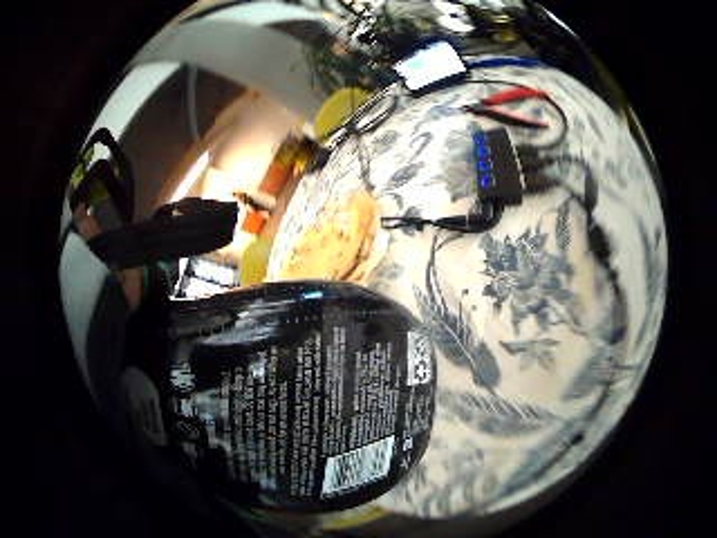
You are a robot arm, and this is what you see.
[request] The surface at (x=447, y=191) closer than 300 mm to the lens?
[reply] yes
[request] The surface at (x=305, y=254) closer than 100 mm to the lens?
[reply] no
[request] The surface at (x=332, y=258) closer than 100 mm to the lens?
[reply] no
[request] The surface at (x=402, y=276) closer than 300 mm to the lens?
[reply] yes
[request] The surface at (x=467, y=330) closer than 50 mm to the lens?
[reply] no
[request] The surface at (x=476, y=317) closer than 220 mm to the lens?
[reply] yes
